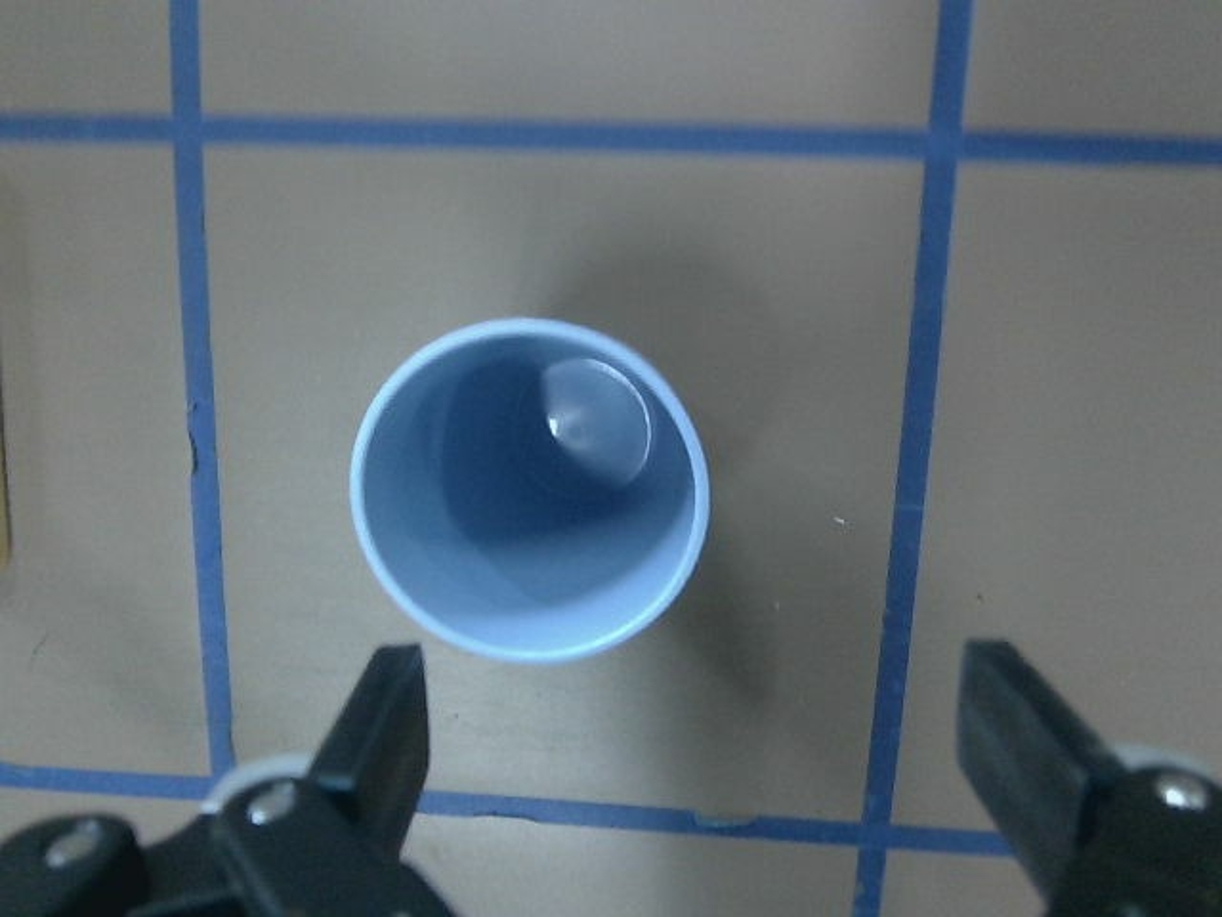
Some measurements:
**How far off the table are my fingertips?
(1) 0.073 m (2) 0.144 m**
2

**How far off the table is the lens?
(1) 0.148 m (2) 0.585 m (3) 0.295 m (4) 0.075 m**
3

